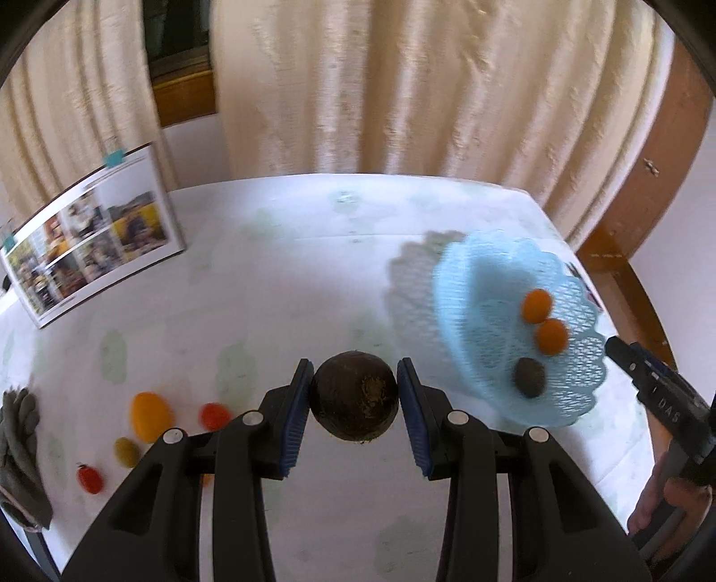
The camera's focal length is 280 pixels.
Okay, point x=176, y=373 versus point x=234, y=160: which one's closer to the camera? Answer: point x=176, y=373
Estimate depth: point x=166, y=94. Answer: 37.9 cm
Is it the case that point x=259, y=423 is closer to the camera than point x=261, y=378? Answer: yes
